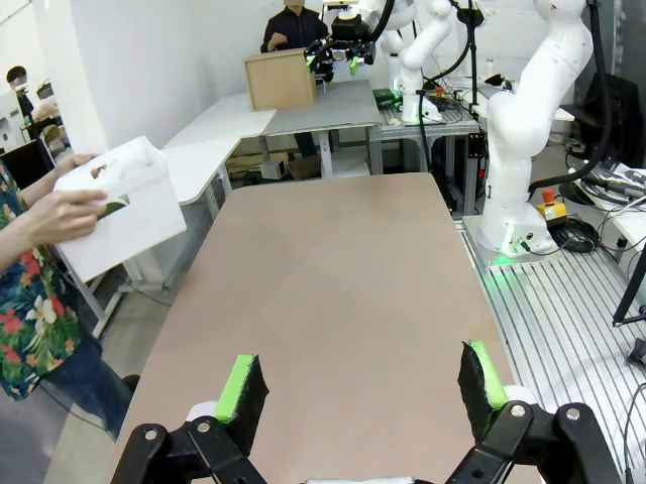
- What's the distance to point column 479, row 110 from the camera position?
- 193.1 cm.
- Is the gap between the camera and point column 109, row 352 smaller than 150 cm? Yes or no?
- No.
- Give me the depth of point column 280, row 447.
- 43.9 cm.
- How far away from the viewer does point column 451, row 420 sit?
- 43.9 cm.
